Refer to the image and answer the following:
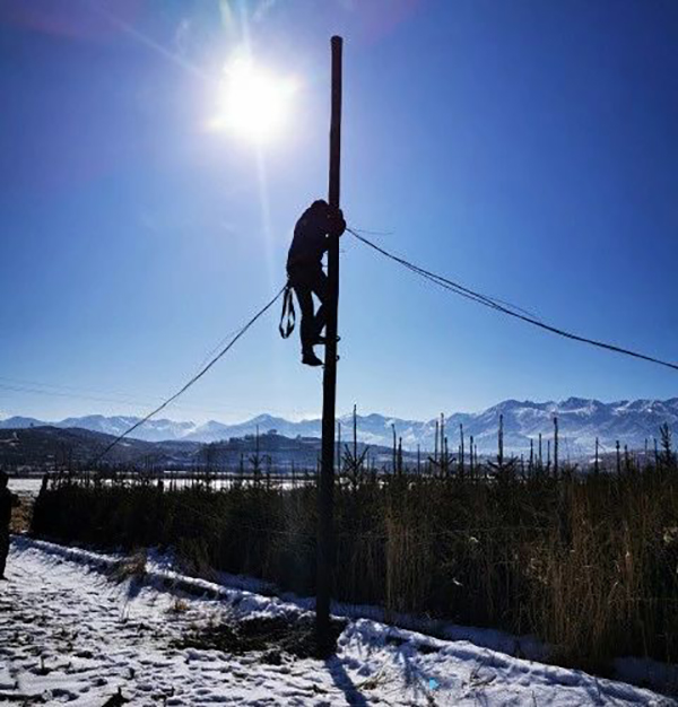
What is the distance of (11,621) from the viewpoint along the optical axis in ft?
19.9

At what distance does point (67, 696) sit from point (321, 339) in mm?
3485

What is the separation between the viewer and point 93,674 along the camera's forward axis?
4.36 metres

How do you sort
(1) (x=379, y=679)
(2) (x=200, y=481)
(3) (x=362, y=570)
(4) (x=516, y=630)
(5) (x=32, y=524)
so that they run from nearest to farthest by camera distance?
1. (1) (x=379, y=679)
2. (4) (x=516, y=630)
3. (3) (x=362, y=570)
4. (2) (x=200, y=481)
5. (5) (x=32, y=524)

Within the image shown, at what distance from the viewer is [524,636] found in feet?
18.7

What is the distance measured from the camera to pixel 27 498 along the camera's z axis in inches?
1401

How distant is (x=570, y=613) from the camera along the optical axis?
194 inches

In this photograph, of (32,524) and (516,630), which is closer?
(516,630)

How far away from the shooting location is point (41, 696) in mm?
3861

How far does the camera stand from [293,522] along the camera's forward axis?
31.1ft

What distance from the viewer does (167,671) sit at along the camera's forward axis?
4477 mm

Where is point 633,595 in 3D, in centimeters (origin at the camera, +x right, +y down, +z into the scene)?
(254, 209, 502)

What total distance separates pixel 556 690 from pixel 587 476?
852 centimetres

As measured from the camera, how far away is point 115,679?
4.25 m

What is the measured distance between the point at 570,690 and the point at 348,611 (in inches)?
134

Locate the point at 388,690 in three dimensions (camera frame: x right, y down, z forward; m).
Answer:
(0.36, 2.48, 4.27)

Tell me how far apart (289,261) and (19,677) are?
4053 mm

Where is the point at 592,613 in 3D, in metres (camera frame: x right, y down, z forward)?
(2.12, 2.17, 4.84)

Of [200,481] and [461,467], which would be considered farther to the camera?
[200,481]

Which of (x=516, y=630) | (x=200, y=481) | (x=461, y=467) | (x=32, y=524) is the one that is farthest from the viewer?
(x=32, y=524)

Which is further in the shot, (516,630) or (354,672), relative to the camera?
(516,630)

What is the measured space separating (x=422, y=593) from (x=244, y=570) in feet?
14.0

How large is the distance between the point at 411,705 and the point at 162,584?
17.1 feet
